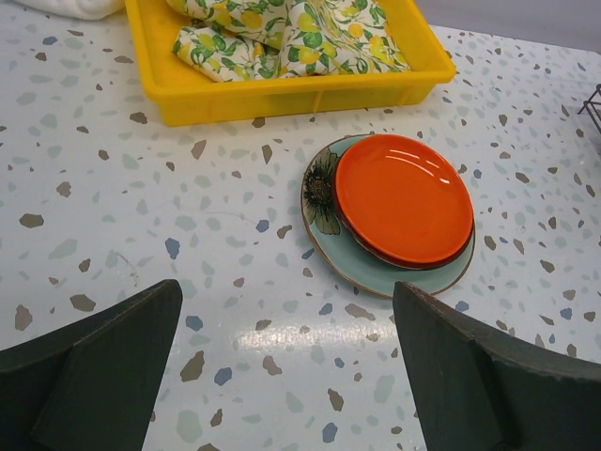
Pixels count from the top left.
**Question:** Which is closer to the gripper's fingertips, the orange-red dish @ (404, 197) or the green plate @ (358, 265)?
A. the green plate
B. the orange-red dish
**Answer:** A. the green plate

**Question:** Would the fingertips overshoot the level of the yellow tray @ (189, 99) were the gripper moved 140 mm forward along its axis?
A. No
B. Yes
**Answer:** A. No

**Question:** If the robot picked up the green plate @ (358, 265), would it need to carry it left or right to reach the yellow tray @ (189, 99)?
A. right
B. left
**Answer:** B. left

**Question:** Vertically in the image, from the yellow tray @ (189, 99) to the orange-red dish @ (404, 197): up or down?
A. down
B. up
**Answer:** A. down

